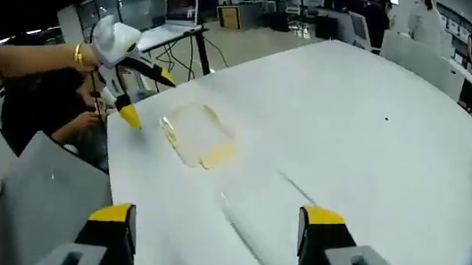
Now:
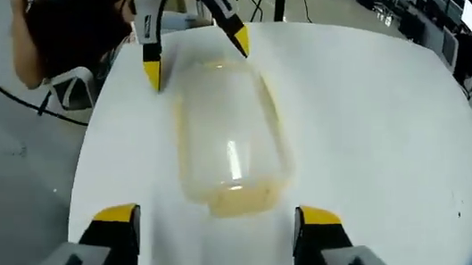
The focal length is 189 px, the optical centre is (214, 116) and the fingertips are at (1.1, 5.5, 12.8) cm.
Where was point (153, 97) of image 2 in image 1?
[138, 138]
